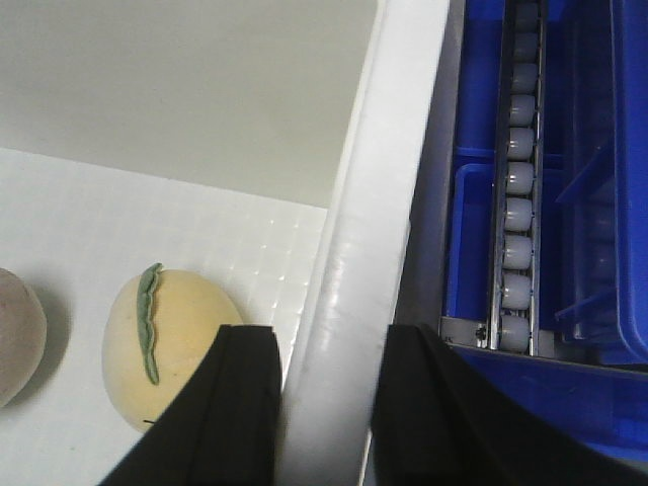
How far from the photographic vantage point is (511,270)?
1.387ft

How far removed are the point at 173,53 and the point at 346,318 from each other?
16.6cm

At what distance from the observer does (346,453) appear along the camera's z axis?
0.094 metres

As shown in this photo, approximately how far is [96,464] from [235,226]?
16.8cm

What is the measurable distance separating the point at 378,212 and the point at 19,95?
27.2cm

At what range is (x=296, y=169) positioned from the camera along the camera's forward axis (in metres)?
0.299

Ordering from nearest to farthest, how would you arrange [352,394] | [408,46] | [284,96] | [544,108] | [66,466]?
[352,394], [408,46], [284,96], [66,466], [544,108]

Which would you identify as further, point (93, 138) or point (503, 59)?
point (503, 59)

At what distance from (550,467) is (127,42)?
0.735ft

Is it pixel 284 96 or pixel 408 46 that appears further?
pixel 284 96

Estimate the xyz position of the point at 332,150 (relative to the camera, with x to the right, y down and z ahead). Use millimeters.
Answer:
(5, -40, 266)

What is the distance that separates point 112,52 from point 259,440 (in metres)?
0.210

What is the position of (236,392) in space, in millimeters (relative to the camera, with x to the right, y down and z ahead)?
(-15, 28, 85)

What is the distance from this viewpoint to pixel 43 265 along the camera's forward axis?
35.9 centimetres

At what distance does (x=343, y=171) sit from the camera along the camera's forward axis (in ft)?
0.384

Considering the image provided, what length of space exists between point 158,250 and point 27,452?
146 mm

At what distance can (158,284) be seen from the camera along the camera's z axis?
276 millimetres

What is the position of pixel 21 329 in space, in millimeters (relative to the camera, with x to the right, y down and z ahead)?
(-172, 59, 290)

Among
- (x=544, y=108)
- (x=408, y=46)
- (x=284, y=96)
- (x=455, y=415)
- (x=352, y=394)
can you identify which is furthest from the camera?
(x=544, y=108)

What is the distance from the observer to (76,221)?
0.366 m

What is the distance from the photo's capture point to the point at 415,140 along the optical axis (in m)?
0.118

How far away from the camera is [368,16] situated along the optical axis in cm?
16.9

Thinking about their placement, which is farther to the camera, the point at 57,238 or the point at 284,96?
the point at 57,238
